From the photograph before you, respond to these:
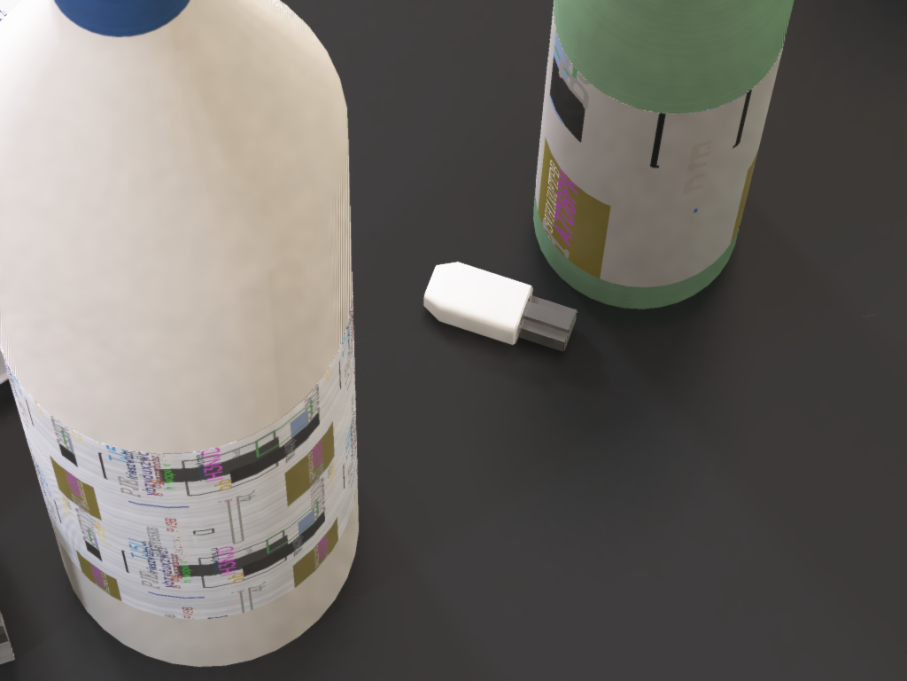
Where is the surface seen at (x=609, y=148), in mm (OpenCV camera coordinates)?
(43, -53, 773)

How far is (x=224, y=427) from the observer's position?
0.655 m

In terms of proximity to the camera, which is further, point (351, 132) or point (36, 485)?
point (351, 132)

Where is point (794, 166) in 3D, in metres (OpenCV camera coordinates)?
(0.108, -0.055, 0.878)

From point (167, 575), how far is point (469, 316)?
0.149m

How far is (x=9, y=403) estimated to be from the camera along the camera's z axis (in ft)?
2.746

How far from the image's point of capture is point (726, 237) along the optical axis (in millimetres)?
837

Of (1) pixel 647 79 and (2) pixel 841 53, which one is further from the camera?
(2) pixel 841 53

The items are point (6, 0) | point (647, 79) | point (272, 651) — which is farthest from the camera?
point (6, 0)

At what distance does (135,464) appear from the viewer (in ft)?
2.198

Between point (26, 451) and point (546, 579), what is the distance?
0.160 meters

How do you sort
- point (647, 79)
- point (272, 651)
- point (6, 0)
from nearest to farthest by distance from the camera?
point (647, 79) → point (272, 651) → point (6, 0)

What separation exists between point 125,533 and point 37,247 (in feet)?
0.471

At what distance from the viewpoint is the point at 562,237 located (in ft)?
2.747

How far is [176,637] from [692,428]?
0.170 m

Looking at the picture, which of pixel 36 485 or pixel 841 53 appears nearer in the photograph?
pixel 36 485

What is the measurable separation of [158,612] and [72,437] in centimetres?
10.8

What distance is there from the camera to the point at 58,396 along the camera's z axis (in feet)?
2.133

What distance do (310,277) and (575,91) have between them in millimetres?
166

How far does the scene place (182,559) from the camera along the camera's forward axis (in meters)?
0.725

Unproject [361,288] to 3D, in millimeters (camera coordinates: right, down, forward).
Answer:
(-28, -16, 856)

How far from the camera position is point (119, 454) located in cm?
66.7

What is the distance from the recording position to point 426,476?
83.0cm
